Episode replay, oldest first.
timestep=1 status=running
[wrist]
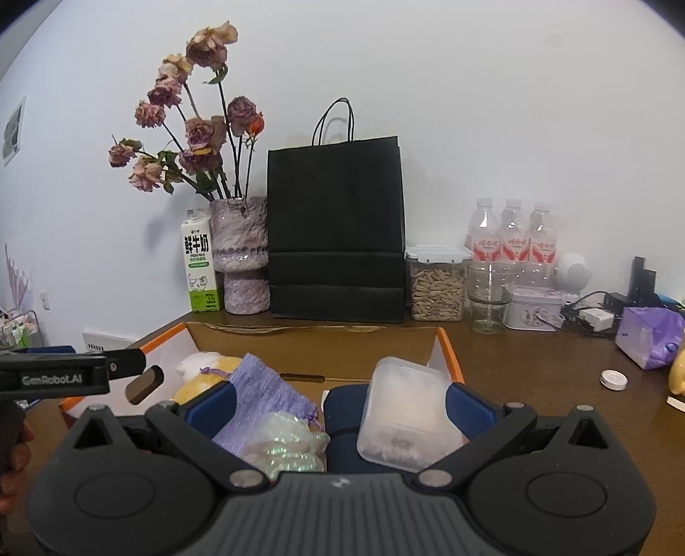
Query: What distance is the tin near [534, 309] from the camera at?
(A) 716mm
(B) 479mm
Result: (B)
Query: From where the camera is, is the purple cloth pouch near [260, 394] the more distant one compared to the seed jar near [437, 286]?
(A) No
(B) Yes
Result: (A)
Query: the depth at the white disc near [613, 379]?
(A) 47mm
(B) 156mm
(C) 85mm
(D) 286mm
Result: (D)
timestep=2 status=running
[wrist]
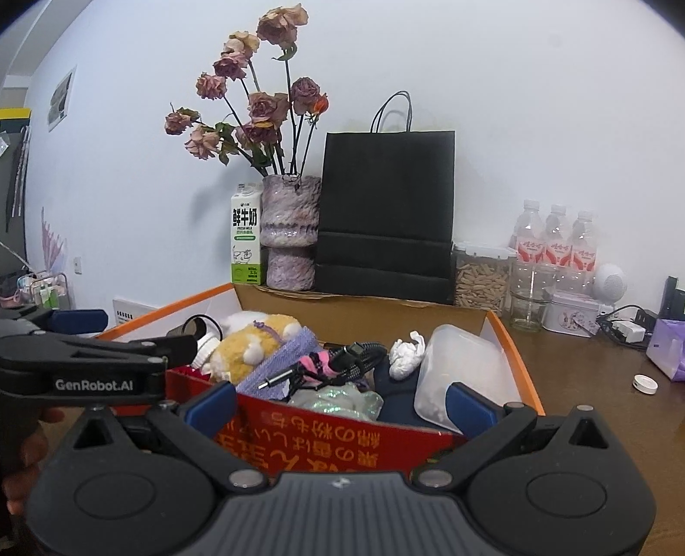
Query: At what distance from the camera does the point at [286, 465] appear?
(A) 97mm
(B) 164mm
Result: (B)
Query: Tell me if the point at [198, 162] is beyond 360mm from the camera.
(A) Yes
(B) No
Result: (A)
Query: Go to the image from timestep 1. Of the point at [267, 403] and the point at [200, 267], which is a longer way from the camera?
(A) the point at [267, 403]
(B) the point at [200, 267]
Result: (B)
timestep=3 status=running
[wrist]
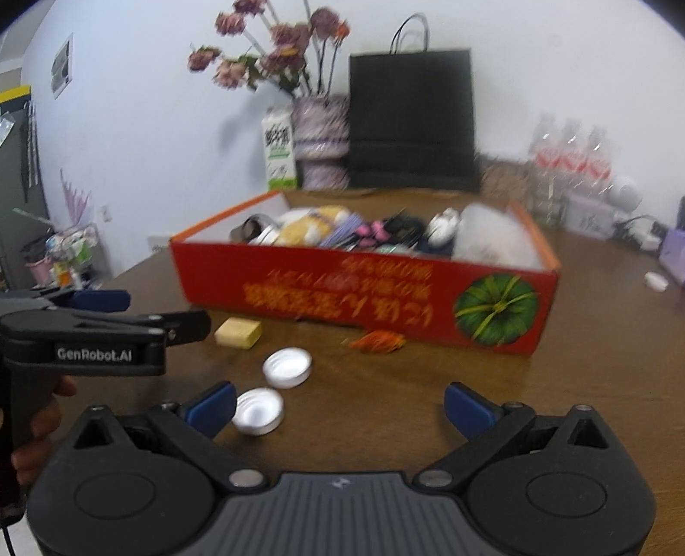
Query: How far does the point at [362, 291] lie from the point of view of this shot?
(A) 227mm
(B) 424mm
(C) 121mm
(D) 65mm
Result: (A)
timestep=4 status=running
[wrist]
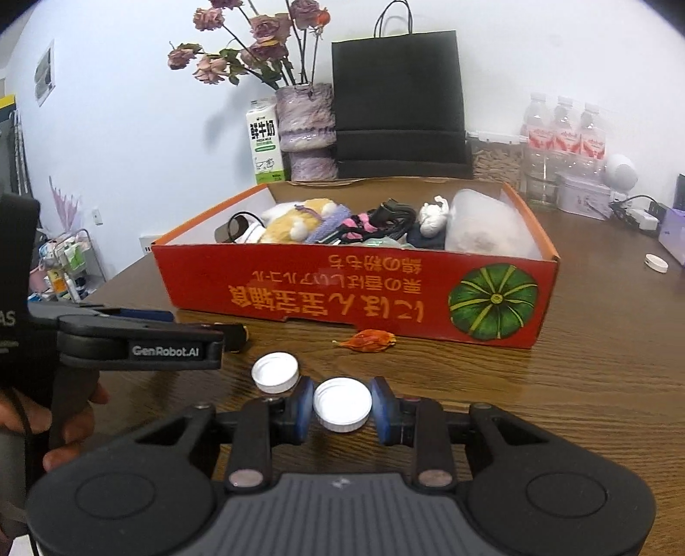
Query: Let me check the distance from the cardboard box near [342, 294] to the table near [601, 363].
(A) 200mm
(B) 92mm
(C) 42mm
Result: (A)
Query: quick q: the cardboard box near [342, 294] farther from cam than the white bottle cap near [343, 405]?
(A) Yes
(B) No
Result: (A)
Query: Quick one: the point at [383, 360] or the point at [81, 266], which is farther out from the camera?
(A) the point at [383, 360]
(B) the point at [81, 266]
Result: (B)
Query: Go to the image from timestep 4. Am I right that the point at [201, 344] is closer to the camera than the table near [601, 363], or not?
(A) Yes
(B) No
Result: (A)
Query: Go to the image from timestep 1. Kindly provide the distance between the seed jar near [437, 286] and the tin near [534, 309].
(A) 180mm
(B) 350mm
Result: (A)
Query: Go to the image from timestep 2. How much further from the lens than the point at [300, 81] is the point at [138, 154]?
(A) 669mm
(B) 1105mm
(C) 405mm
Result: (C)
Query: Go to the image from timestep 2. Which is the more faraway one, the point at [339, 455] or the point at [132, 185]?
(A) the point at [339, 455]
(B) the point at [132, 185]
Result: (B)
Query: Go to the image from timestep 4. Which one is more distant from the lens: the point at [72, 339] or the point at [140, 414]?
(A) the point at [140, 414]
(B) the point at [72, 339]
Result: (A)
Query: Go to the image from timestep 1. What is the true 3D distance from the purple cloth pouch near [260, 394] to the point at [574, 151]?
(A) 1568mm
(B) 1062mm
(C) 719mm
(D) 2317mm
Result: (C)
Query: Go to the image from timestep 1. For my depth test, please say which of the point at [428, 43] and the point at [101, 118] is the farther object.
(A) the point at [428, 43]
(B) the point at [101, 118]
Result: (B)
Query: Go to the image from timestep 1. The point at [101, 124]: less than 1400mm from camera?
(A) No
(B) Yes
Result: (B)
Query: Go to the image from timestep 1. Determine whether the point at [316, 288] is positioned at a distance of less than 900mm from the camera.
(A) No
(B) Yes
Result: (B)
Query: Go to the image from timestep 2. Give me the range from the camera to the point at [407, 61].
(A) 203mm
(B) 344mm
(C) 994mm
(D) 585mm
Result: (D)
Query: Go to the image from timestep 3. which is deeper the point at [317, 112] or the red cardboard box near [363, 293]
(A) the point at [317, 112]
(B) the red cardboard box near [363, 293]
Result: (A)
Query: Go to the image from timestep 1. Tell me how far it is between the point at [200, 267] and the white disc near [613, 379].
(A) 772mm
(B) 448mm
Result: (A)
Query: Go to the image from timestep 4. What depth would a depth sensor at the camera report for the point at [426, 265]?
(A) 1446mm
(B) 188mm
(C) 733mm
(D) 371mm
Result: (B)
